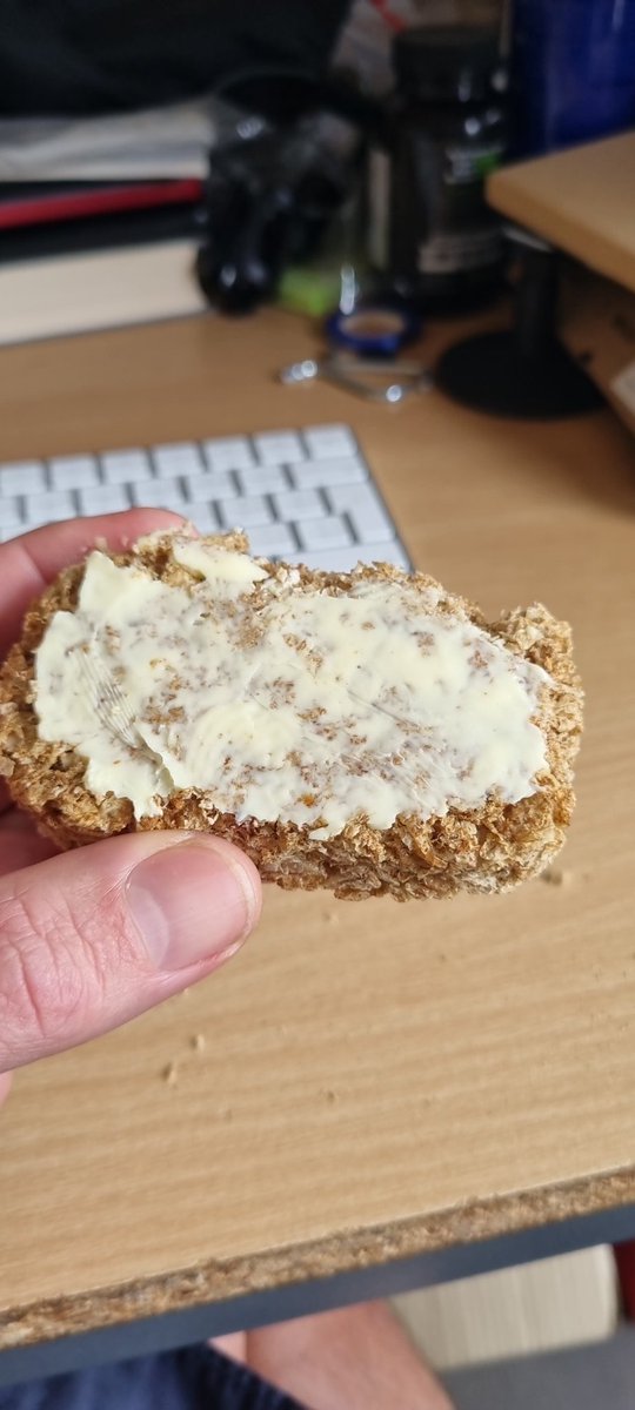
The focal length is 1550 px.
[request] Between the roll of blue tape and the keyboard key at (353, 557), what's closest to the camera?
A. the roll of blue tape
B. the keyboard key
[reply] B
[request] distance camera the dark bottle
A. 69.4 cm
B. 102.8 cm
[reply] A
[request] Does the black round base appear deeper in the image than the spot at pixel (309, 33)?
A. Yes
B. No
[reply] B
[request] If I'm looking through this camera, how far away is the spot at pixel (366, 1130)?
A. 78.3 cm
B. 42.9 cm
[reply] B
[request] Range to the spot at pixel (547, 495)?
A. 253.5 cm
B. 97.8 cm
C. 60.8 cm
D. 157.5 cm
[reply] C
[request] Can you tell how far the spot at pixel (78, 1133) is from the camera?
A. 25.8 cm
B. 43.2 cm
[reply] B
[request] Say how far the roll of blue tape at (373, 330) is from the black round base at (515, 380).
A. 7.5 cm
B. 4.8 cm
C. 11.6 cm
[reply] A
